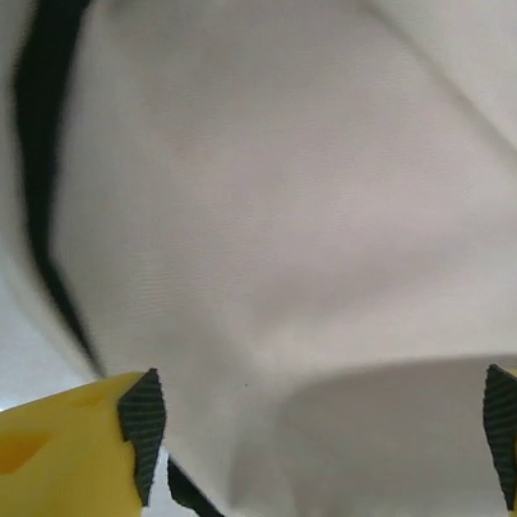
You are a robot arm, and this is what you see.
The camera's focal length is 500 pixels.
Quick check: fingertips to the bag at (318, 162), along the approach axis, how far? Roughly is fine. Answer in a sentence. In the gripper's forward direction, the gap from the tips to the bag measures 0.10 m.
